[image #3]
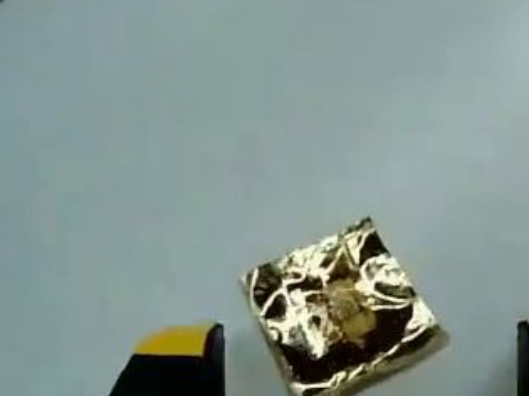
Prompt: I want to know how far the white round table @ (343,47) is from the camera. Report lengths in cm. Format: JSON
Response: {"result_cm": 20.9}

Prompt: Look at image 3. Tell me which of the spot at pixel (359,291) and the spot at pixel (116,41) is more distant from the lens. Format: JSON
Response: {"result": "spot at pixel (116,41)"}

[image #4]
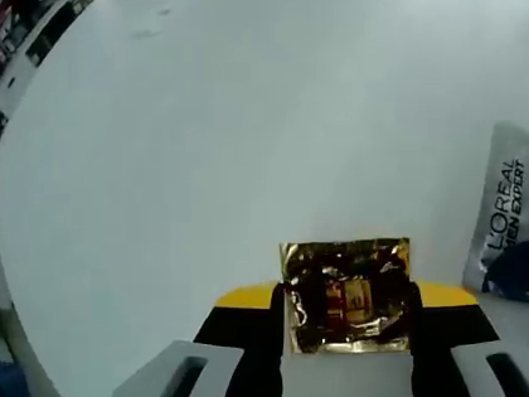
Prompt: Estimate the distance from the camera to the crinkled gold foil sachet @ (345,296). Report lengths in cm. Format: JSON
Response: {"result_cm": 12.1}

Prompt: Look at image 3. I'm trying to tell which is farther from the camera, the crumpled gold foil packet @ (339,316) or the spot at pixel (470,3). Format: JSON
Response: {"result": "spot at pixel (470,3)"}

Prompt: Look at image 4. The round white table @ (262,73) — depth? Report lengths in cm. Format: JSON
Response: {"result_cm": 18.7}

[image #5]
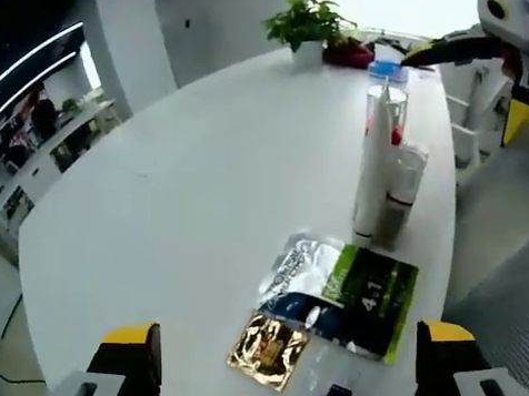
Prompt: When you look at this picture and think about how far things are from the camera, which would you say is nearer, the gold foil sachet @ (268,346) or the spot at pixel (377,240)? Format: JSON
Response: {"result": "gold foil sachet @ (268,346)"}

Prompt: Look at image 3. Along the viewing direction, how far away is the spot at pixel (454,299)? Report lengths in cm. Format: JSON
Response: {"result_cm": 12.4}

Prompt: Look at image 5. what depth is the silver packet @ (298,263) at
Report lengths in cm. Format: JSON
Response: {"result_cm": 25.4}

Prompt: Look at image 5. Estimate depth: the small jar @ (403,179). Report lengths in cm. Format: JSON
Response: {"result_cm": 17.9}

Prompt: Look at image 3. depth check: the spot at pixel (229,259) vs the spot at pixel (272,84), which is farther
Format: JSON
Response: {"result": "spot at pixel (272,84)"}

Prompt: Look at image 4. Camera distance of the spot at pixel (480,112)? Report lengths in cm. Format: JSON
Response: {"result_cm": 12.7}

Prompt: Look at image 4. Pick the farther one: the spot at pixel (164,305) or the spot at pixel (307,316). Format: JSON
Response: {"result": "spot at pixel (164,305)"}

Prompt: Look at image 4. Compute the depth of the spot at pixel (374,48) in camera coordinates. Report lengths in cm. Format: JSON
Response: {"result_cm": 16.6}

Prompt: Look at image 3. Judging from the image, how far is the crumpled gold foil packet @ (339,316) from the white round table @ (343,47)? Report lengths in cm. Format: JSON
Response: {"result_cm": 16.3}

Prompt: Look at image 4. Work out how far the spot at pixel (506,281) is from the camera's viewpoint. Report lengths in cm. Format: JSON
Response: {"result_cm": 9.5}

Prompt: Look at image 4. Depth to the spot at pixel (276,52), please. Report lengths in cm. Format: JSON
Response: {"result_cm": 19.1}

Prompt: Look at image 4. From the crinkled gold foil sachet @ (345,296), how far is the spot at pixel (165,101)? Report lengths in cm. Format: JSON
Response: {"result_cm": 20.1}

